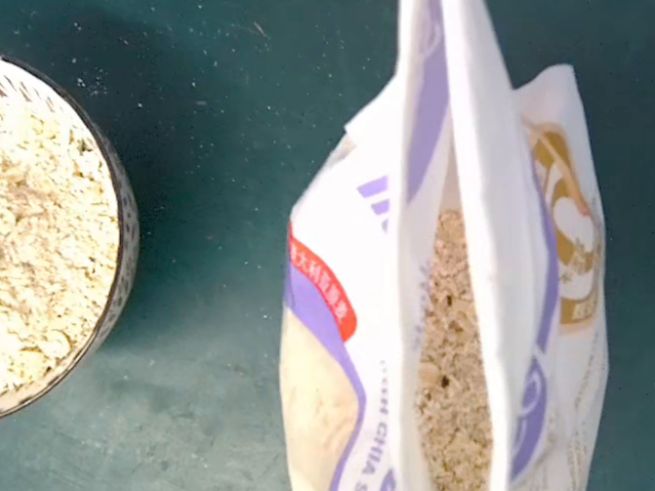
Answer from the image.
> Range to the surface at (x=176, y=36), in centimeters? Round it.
Roughly 29 centimeters from the viewpoint.
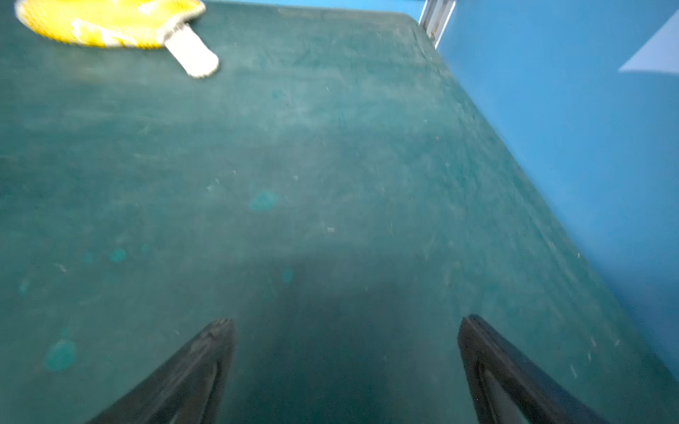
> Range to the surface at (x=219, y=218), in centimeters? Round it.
Roughly 16 centimeters from the viewpoint.
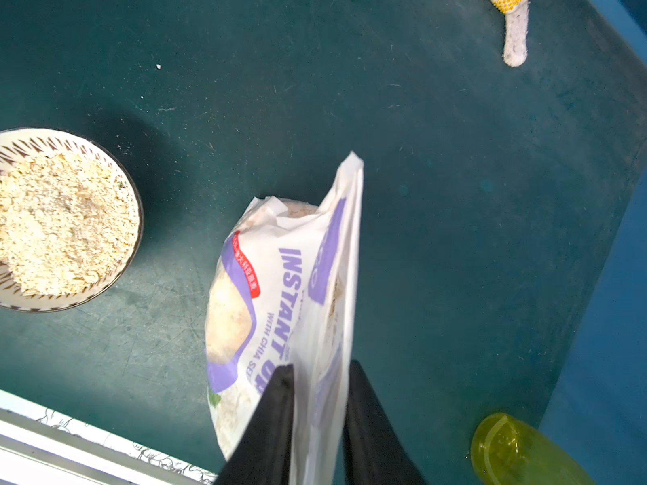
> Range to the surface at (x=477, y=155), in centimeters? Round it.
Roughly 35 centimeters from the viewpoint.
